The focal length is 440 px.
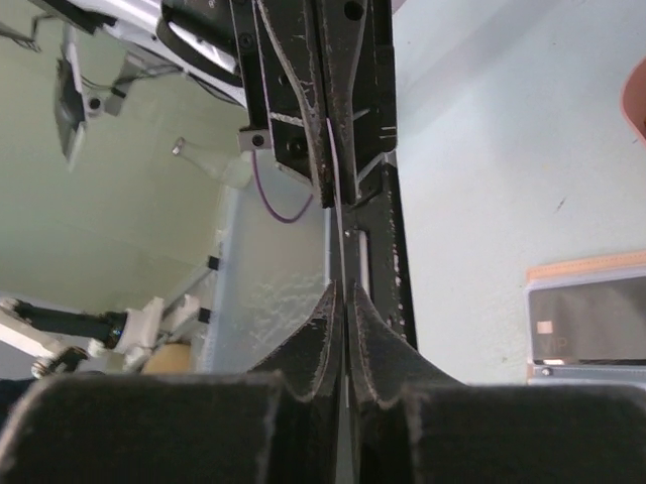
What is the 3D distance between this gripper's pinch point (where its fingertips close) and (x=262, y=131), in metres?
0.099

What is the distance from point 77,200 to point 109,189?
126mm

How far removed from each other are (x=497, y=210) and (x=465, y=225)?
0.035 m

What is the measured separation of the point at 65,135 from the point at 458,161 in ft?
2.714

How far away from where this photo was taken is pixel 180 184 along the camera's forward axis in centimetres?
163.4

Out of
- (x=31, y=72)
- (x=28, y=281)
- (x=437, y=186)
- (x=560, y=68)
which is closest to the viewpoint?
(x=560, y=68)

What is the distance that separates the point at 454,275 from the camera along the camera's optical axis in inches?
16.08

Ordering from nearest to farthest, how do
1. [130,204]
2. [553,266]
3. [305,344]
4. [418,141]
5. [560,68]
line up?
[305,344] < [553,266] < [560,68] < [418,141] < [130,204]

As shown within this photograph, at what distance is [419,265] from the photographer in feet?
1.487

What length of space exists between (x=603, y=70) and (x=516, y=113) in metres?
0.082

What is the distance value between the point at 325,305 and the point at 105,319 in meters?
1.116

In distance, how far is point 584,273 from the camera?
11.53 inches

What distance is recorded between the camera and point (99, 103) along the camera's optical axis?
963mm

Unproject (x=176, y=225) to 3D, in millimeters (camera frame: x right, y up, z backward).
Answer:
(-572, 65, -1743)

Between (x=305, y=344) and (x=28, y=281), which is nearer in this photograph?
(x=305, y=344)

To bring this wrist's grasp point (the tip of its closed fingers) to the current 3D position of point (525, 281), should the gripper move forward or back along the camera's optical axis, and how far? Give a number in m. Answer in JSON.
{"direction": "forward", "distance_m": 0.194}

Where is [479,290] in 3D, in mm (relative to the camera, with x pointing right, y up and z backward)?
(140, -44, -378)

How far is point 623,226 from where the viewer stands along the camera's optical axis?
295 mm

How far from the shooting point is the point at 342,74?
15.6 cm

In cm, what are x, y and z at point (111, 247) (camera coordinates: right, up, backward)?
(-83.2, -2.2, -176.8)

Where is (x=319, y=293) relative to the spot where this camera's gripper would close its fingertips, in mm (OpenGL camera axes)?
(-11, -52, -434)

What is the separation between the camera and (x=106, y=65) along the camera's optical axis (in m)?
0.873

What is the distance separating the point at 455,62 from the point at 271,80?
0.413 metres

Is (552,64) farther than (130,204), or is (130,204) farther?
(130,204)

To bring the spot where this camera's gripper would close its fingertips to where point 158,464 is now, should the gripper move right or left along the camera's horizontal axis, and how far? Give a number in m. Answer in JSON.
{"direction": "left", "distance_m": 0.019}

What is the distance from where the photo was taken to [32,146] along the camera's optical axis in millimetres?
1480

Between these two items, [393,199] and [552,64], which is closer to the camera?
[552,64]
